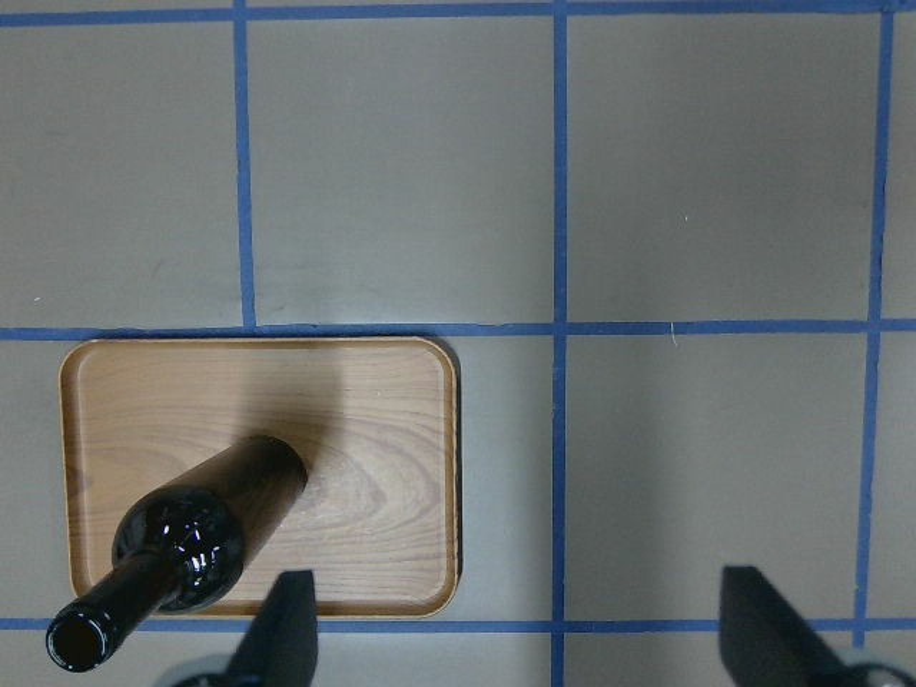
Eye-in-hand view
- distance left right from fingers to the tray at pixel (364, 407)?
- 9.0 cm to the left.
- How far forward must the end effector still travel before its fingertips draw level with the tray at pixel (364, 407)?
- 36.2 cm.
